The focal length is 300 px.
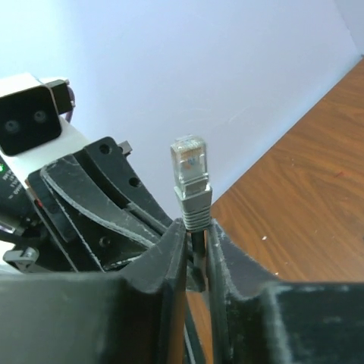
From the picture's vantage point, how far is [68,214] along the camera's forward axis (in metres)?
0.193

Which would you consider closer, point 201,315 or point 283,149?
point 201,315

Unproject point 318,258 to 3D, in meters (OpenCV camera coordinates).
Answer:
(0.228, 0.127, 0.481)

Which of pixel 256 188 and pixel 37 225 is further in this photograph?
pixel 256 188

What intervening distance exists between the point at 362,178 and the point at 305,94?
33.6 cm

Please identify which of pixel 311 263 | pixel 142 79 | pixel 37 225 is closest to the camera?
pixel 37 225

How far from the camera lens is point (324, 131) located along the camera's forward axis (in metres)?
0.657

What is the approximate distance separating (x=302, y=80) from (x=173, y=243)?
0.767 metres

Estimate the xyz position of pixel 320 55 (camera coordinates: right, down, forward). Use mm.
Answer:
(349, -319, 731)

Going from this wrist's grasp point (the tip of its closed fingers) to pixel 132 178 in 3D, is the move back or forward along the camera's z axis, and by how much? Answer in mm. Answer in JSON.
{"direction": "forward", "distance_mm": 51}

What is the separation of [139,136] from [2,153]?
52.9cm

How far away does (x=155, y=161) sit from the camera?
0.757 metres

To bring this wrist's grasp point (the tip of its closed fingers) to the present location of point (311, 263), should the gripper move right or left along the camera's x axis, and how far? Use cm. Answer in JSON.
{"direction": "right", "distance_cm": 20.9}

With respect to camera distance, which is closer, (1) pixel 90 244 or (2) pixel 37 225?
(1) pixel 90 244

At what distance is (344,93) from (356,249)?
415 millimetres

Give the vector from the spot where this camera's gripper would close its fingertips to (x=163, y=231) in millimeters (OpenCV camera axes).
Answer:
(-18, 7, 17)

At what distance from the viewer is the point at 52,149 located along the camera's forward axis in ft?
0.703

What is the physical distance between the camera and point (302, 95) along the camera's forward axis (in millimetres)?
765

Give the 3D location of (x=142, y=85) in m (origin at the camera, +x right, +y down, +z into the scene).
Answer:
(-0.089, -0.216, 0.676)

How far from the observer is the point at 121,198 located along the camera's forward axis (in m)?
0.191

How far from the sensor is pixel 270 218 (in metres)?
0.617

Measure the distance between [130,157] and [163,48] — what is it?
0.259m

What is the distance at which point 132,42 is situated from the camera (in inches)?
25.03

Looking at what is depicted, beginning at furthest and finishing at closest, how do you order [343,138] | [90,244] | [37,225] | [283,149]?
[283,149]
[343,138]
[37,225]
[90,244]

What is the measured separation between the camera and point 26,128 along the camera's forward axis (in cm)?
20.2

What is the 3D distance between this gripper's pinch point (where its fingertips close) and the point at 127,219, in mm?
47

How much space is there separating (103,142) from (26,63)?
0.518 m
